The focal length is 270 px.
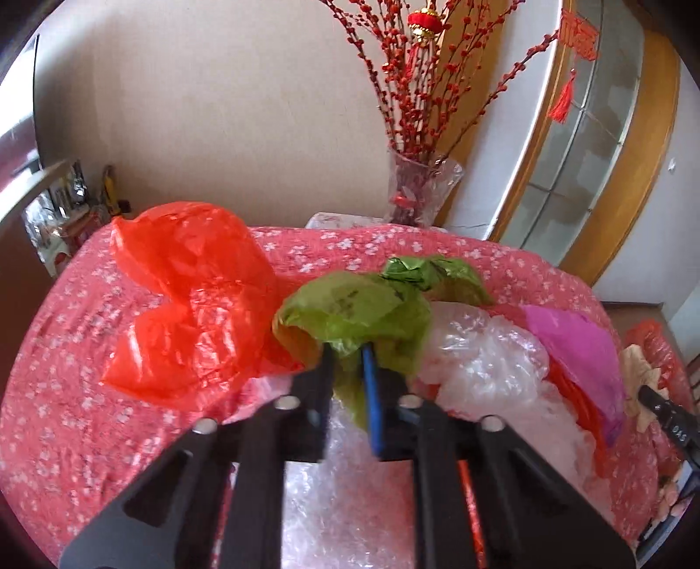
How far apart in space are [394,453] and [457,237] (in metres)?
0.237

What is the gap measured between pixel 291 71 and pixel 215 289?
0.643 m

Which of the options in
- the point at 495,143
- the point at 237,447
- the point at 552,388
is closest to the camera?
the point at 237,447

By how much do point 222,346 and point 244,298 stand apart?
2.6 cm

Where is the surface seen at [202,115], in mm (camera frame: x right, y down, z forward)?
(-390, -459, 536)

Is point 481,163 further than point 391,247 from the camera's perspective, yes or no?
Yes

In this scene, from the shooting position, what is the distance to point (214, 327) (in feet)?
0.368

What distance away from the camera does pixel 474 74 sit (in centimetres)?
46.7

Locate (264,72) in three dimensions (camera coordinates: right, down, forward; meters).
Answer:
(-0.204, -0.523, 0.482)

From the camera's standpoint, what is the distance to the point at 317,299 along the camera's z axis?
4.37 inches

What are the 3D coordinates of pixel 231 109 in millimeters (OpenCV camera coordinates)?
(-304, -460, 542)

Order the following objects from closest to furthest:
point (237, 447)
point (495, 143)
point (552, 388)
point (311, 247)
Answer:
point (237, 447) < point (552, 388) < point (311, 247) < point (495, 143)

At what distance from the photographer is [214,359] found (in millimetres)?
105

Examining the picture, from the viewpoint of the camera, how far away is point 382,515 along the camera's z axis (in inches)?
3.20

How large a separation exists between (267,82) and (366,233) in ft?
1.862

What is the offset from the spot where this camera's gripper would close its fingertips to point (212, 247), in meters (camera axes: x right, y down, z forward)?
(-0.073, -0.056, 0.002)

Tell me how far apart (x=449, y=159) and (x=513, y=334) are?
1.353 feet

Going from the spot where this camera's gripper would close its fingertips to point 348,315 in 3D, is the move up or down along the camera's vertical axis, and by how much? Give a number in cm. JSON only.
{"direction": "up", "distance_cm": 2.3}

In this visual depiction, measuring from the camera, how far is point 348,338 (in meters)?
0.103

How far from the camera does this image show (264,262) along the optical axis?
0.484 feet

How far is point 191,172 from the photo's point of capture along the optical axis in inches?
25.79

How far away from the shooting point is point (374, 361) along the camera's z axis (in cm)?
9.7

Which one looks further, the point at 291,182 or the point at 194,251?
the point at 291,182

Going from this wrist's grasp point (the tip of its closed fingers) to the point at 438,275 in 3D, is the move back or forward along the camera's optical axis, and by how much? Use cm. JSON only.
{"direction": "forward", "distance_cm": 2.9}

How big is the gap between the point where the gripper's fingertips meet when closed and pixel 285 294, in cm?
4.5

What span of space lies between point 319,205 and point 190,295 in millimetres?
709

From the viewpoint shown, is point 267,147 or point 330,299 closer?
point 330,299
